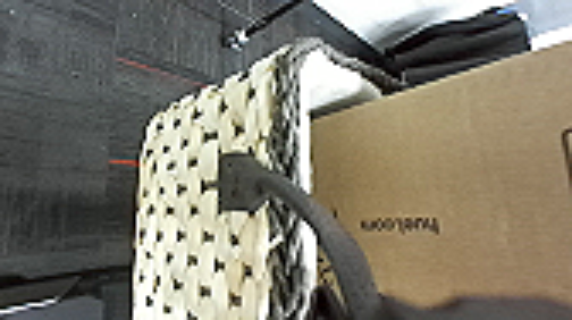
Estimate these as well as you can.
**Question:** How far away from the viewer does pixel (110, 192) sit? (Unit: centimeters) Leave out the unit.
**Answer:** 65.8

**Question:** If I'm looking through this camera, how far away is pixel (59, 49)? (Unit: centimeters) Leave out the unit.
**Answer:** 60.7

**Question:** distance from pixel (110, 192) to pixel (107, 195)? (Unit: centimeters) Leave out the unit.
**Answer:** 1.0

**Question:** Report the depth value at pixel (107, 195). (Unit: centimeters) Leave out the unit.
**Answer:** 65.6

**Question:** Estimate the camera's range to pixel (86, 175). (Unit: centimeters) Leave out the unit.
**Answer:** 62.4

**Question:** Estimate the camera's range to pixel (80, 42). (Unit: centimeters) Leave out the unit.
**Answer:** 63.6

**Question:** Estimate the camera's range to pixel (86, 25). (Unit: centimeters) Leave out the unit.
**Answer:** 64.7

